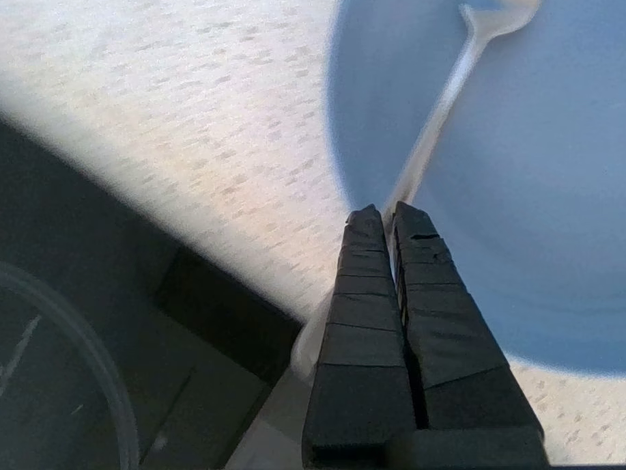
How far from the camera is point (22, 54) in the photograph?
0.747ft

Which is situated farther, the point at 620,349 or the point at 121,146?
the point at 121,146

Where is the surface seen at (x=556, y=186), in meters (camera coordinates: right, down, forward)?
(0.098, -0.019, 0.171)

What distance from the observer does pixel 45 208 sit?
0.230 m

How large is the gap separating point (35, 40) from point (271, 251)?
0.155 metres

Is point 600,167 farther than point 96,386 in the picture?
No

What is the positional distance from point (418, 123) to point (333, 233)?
0.060 metres

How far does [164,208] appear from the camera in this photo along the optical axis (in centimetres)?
22.0

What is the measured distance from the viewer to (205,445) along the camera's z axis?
0.227 m

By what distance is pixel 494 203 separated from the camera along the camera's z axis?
17.7cm

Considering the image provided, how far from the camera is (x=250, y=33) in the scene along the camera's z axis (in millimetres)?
197

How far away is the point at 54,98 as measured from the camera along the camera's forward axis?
22.6cm

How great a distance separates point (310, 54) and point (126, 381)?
0.183m

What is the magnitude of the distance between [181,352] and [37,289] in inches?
3.26

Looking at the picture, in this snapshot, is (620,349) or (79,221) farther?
(79,221)

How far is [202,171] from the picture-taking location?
0.213 m

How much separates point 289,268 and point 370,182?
0.062 metres

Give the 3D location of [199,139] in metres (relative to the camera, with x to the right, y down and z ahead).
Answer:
(-0.053, -0.045, 0.211)

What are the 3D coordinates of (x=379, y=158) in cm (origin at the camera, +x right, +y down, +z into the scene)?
(2.7, -3.0, 17.5)

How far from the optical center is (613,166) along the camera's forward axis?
0.165 metres

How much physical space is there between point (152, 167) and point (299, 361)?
0.382ft
